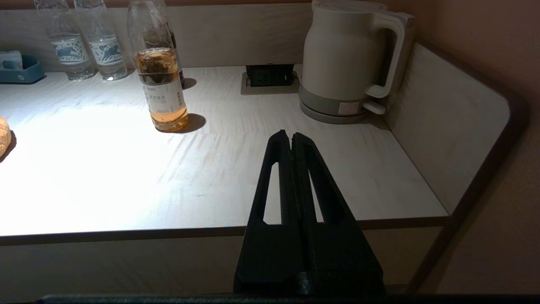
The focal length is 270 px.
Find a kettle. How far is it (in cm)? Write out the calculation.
Location: (340, 93)
Edges: (303, 54), (403, 72)
Apparent size = √((403 - 303)² + (72 - 54)²) = 102 px
Physical size ≈ 16.7 cm
Depth = focal length × physical size / apparent size = 270 × 16.7 / 102 = 44.2 cm
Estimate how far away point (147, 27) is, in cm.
39.1
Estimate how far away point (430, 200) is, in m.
0.356
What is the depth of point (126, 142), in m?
0.464
